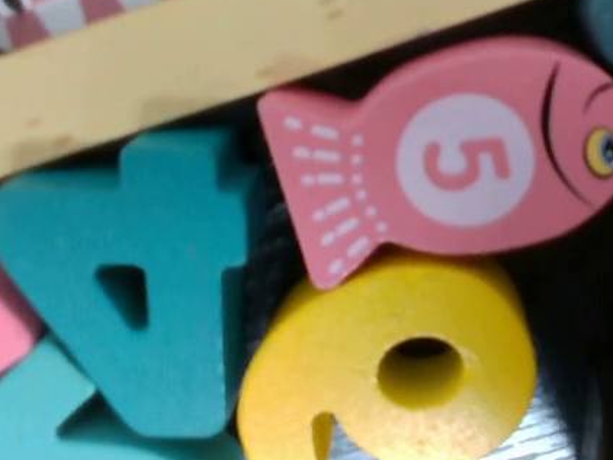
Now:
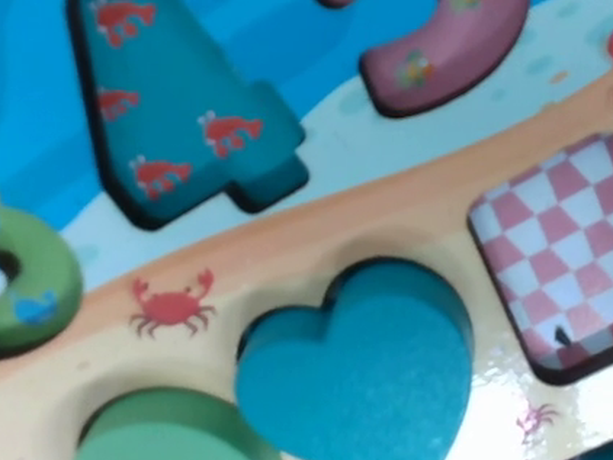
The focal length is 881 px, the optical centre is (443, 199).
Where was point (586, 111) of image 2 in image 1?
out of view
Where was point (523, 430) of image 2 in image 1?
out of view
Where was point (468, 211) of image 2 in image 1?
out of view
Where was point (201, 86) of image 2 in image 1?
out of view
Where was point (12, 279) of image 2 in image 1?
out of view
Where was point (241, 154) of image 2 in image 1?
out of view
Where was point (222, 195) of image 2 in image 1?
out of view
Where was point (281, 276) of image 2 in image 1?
out of view
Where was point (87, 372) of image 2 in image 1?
out of view
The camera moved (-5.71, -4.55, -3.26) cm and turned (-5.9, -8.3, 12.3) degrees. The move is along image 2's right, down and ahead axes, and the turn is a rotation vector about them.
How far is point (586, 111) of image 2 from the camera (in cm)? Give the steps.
In image 1: out of view, so can't triangulate
Depth ≈ 11.7 cm
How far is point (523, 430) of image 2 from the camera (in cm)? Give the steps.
In image 1: out of view, so can't triangulate
Depth ≈ 14.2 cm
